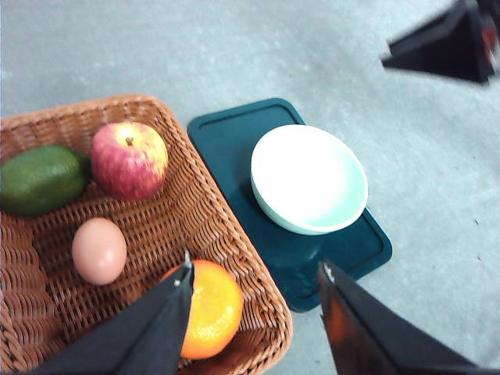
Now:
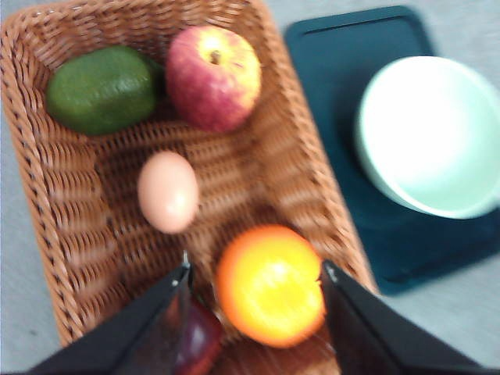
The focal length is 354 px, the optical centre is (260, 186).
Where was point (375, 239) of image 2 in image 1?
[286, 267]
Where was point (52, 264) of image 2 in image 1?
[1, 316]
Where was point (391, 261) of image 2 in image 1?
[302, 283]
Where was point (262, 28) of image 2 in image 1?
[166, 120]
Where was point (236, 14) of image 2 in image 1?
[145, 114]
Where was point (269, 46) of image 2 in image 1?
[172, 131]
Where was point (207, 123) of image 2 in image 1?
[128, 191]
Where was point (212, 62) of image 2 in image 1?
[127, 144]
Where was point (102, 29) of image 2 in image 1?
[36, 135]
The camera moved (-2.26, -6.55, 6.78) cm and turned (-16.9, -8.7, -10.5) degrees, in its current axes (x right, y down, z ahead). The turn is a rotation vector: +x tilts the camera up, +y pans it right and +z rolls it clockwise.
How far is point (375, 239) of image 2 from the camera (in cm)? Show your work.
Match in image 1: (286, 267)
Lens distortion: small
With the camera's turn undone = (286, 267) rotated by (16.9, 8.7, 10.5) degrees = (334, 170)
Parallax in y = 170 - 239 = -69 px
Pixels from centre = 170 - 186 = -16 px
Depth = (focal length × move down - pixels from centre × move ahead) / parallax = (354 × (-6.55) - (-16) × 6.78) / (-69) = (-2318.7 - (-108.48)) / (-69) = -2210.22 / (-69) = 32.0 cm
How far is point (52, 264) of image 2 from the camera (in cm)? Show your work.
Match in image 1: (1, 316)
Lens distortion: small
With the camera's turn undone = (1, 316) rotated by (16.9, 8.7, 10.5) degrees = (76, 163)
Parallax in y = 163 - 264 = -101 px
Pixels from centre = 163 - 186 = -23 px
Depth = (focal length × move down - pixels from centre × move ahead) / parallax = (354 × (-6.55) - (-23) × 6.78) / (-101) = (-2318.7 - (-155.94)) / (-101) = -2162.76 / (-101) = 21.4 cm
